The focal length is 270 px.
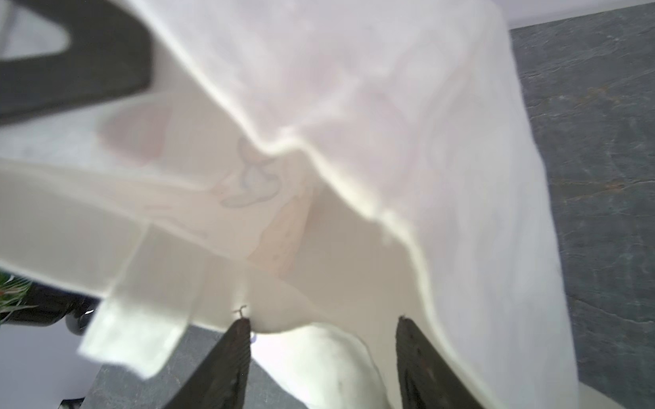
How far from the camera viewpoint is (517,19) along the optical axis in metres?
0.337

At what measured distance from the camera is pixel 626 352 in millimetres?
196

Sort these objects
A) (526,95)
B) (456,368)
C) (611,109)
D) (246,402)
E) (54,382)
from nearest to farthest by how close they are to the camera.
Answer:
(456,368)
(611,109)
(526,95)
(246,402)
(54,382)

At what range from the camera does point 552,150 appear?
0.262 m

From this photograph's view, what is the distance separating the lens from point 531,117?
0.283 m

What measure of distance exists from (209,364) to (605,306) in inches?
10.81

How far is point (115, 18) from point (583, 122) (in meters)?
0.357

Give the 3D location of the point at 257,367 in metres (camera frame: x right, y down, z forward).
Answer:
(-0.084, 0.180, 0.329)

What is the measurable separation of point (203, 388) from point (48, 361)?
2.064ft

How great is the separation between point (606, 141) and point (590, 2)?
176 mm

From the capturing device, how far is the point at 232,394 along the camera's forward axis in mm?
82

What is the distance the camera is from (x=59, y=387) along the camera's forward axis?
479 millimetres

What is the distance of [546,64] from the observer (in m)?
0.296

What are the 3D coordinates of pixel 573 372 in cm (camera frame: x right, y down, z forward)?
(17.4, 11.1, 20.3)

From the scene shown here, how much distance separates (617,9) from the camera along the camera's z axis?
0.281 meters

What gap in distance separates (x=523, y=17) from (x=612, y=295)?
31.6 cm

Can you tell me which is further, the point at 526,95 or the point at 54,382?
the point at 54,382

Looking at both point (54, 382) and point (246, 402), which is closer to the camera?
point (246, 402)

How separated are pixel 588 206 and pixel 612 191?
20 mm

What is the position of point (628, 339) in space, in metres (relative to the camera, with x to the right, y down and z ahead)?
(0.209, 0.087, 0.198)

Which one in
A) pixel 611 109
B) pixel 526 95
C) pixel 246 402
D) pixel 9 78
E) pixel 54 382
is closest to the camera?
pixel 9 78

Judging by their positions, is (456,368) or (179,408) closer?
(179,408)

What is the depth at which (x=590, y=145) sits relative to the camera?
0.816ft
